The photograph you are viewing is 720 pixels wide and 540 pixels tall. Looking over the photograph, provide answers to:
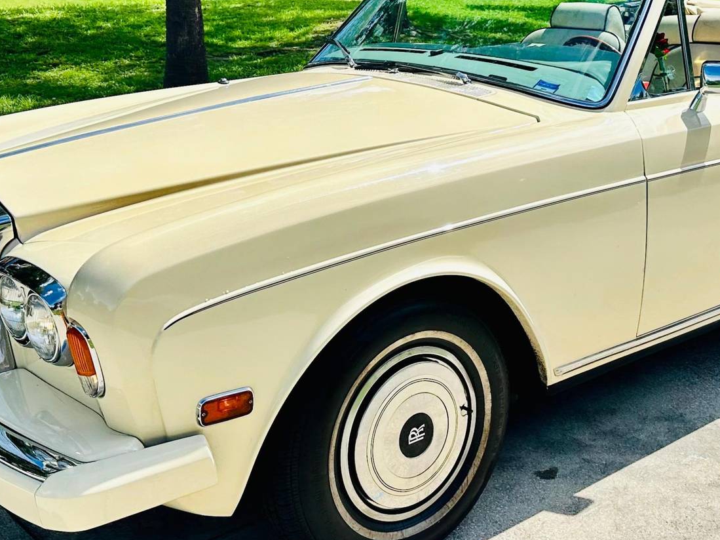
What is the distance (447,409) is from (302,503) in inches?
20.2

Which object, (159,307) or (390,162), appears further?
(390,162)

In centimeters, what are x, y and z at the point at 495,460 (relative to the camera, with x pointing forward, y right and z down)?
(327, 41, 58)

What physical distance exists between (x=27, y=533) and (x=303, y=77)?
189 cm

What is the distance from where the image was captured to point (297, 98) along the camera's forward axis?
3.78 m

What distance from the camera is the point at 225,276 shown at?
99.9 inches

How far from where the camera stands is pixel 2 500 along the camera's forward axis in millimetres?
2555

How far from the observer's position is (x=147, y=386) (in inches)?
98.2

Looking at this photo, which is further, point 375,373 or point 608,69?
point 608,69

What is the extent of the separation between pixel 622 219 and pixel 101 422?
1.65 m

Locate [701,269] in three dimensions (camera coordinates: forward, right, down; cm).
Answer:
(357, 115, 0)

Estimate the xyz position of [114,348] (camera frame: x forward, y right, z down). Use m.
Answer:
(2.47, -0.55, 0.17)

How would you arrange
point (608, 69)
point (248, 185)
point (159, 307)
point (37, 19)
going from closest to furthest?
point (159, 307)
point (248, 185)
point (608, 69)
point (37, 19)

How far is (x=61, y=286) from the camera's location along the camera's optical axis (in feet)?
8.40

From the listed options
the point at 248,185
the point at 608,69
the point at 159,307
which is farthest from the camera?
the point at 608,69

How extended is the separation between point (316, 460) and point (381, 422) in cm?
23

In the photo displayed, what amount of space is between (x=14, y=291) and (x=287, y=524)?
2.94ft

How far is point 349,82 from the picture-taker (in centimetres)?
395

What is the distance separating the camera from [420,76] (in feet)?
12.7

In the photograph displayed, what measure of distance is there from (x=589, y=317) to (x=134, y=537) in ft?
4.95

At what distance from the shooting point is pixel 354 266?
2.73 m

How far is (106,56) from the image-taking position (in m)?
12.7
